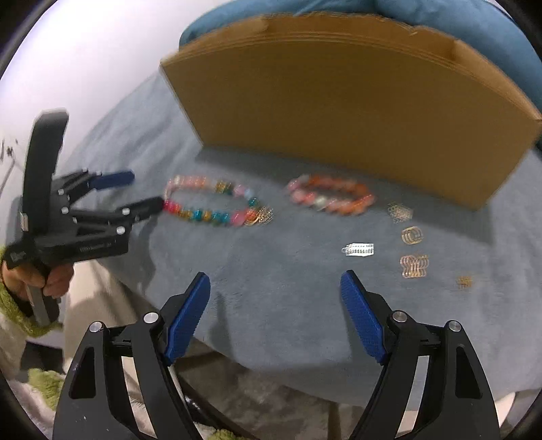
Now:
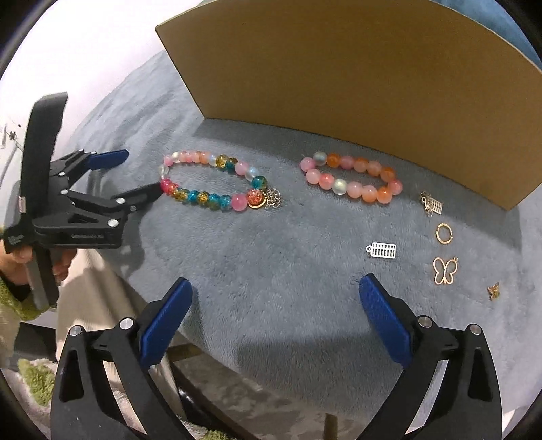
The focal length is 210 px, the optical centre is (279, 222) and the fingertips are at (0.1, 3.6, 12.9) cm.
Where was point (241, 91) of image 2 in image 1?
[236, 124]
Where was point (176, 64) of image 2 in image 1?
[180, 96]
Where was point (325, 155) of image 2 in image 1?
[309, 177]
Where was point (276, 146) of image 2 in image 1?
[267, 171]
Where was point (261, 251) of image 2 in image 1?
[257, 257]
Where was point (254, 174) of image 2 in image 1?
[249, 196]
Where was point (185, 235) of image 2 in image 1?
[192, 248]
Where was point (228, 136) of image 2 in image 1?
[225, 162]
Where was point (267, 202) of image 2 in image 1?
[261, 218]
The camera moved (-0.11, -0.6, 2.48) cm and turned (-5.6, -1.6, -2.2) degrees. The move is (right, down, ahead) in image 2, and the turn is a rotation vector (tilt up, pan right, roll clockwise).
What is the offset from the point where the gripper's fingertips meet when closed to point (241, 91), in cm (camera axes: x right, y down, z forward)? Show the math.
In image 1: (236, 124)
Lens distortion: too large to triangulate
Depth ~ 12.6 cm
Right of the camera ~ -2.7 cm
Down from the camera ~ -9.2 cm
From the fingertips = (right, down, depth) - fingertips = (-2.7, -9.2, 12.6) - (0.1, 3.6, 12.9) = (-2.8, -12.8, -0.3) cm
If I closed now, would that point be between the fingertips? no
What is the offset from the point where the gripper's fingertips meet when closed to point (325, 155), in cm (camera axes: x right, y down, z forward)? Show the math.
In image 1: (309, 177)
Lens distortion: small
Without the rotation = (309, 177) rotated by (5.6, 1.6, 2.2) degrees = (318, 156)
Parallax in x = 318 - 325 = -7 px, too small to triangulate
Depth ~ 12.3 cm
Right of the camera ~ 2.9 cm
Down from the camera ~ -4.1 cm
From the fingertips = (right, down, depth) - fingertips = (2.9, -4.1, 12.3) - (0.1, 3.6, 12.9) = (2.8, -7.7, -0.6) cm
If I closed now, would that point be between the fingertips? no
